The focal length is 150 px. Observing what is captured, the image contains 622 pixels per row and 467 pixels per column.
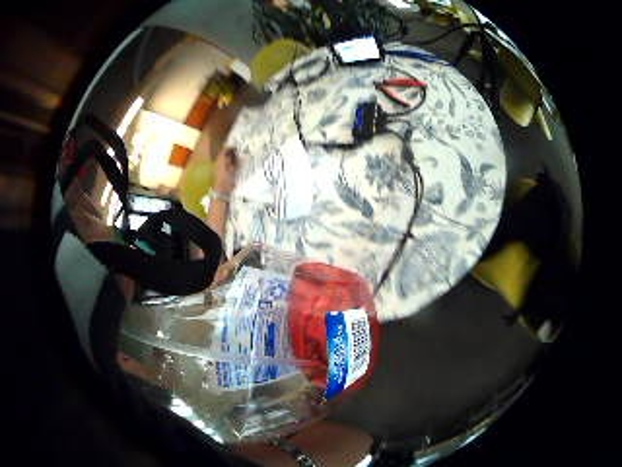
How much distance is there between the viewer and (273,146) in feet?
1.244

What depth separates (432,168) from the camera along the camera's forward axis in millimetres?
189

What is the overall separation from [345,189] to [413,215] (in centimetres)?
12.1

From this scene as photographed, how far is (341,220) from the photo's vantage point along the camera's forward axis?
0.849 ft

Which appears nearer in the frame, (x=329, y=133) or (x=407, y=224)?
(x=407, y=224)

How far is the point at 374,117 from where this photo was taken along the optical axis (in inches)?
8.84

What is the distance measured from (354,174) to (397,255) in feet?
0.502

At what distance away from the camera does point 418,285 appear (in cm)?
18.9

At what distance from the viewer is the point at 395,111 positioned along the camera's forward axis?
8.61 inches

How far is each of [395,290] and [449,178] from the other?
19.6 cm

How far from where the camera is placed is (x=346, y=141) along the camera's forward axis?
0.265m

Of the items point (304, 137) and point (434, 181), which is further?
point (304, 137)

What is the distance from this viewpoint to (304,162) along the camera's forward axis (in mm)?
277

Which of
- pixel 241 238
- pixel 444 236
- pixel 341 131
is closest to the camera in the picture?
pixel 444 236

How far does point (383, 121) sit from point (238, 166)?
0.459 meters

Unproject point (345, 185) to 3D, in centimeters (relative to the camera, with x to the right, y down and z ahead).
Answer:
(5.1, -6.8, 26.0)

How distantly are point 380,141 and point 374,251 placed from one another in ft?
0.635

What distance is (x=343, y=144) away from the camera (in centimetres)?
25.7

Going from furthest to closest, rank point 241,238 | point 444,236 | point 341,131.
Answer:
point 241,238 → point 341,131 → point 444,236

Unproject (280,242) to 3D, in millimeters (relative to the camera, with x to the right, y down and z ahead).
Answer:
(-77, 39, 322)

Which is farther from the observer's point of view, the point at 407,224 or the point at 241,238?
the point at 241,238

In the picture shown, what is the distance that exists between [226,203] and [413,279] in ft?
1.781

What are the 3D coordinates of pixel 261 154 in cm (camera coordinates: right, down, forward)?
(-16.1, -20.5, 40.2)
